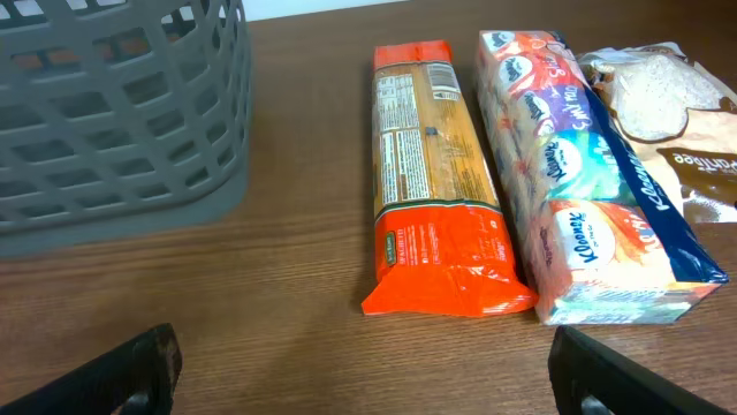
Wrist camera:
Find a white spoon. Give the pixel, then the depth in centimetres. not in view
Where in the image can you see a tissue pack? <576, 186>
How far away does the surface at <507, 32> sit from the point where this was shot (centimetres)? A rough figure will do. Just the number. 33
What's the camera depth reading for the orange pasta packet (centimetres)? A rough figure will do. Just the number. 25
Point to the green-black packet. no green-black packet in this image
